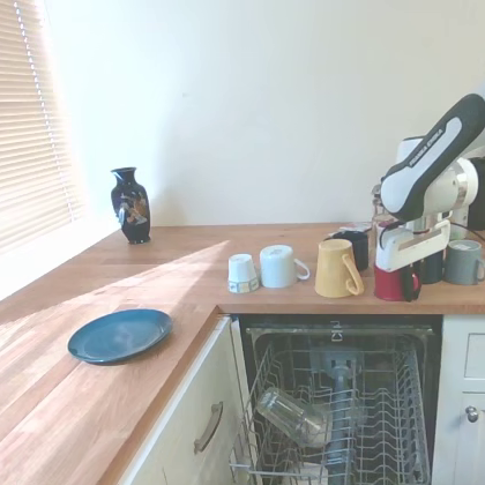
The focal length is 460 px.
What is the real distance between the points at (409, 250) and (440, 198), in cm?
17.7
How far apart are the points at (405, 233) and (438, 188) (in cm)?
15.8
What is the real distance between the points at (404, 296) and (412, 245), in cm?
13.3
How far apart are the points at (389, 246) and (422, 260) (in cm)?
12.8
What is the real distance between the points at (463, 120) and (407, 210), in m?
0.176
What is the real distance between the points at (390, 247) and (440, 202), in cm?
14.8
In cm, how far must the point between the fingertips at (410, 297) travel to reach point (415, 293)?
1.4
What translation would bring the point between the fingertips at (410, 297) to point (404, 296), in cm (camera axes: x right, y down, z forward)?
-1.4, -0.3, -0.4
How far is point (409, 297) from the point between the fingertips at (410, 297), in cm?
1.6
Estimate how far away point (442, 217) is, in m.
0.950
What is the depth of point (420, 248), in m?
0.963
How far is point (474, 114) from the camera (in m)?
0.634
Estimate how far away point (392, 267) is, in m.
0.923
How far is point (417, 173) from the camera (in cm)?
73.5
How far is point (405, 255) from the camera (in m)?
0.939
